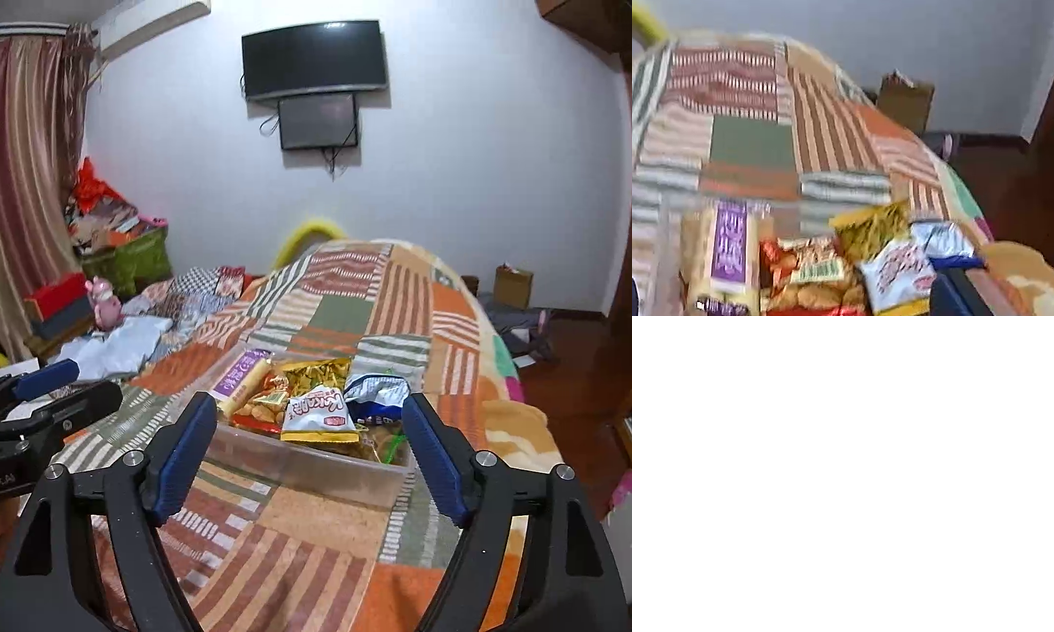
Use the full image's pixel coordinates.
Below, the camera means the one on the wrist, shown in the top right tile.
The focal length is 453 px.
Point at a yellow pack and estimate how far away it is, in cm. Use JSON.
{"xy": [869, 230], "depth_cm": 29.0}
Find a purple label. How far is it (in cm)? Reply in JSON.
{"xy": [726, 262], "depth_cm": 28.2}
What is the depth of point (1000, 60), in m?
2.063
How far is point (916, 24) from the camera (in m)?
1.830
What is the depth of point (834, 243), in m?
0.303
